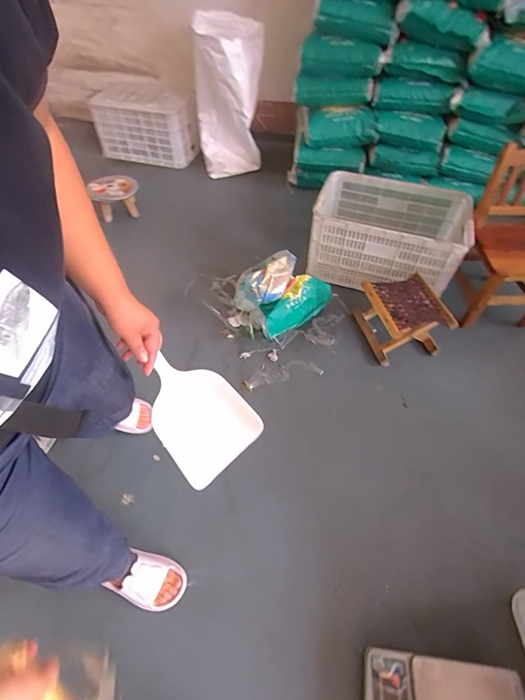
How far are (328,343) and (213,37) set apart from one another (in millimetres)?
1719

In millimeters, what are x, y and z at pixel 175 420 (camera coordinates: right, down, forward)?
(-140, 113, 564)

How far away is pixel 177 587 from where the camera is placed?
889mm

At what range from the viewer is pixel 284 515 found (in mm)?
994

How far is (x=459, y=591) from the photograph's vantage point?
2.985 feet

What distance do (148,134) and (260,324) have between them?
1872 mm

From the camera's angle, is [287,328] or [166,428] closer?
[166,428]

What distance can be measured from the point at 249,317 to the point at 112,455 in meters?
0.72

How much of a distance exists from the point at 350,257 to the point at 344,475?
95.6 centimetres

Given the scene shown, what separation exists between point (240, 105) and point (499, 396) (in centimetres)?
196.1

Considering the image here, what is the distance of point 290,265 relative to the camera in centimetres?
135.7

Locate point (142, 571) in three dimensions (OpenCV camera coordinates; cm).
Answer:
(-29.7, 55.0, 86.7)

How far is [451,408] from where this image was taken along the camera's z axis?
4.078ft

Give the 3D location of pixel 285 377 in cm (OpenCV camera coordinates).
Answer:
(8.6, 10.2, 131.5)

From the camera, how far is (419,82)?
180.5cm

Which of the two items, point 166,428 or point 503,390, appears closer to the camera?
point 166,428

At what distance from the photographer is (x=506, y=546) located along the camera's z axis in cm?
98.8

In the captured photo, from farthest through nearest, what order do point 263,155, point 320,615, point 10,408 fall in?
point 263,155 → point 320,615 → point 10,408

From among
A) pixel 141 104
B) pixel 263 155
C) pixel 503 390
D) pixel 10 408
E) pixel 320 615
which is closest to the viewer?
pixel 10 408

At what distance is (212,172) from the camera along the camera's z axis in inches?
95.68

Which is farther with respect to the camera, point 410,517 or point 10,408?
point 410,517

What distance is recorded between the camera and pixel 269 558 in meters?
0.95

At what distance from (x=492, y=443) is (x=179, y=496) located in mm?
1035
